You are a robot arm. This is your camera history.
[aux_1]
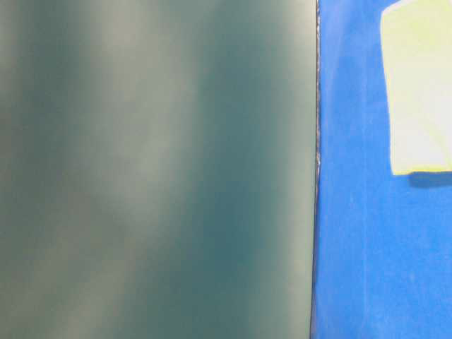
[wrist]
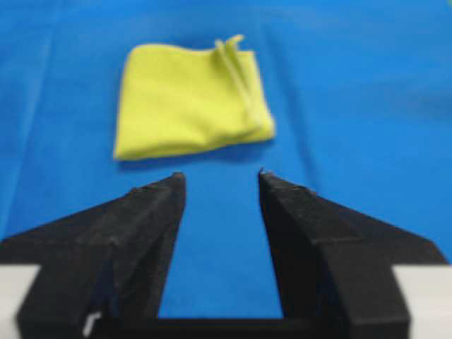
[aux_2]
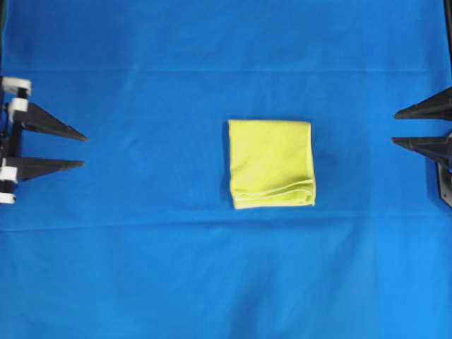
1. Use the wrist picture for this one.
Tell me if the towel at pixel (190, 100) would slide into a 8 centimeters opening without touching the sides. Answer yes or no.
No
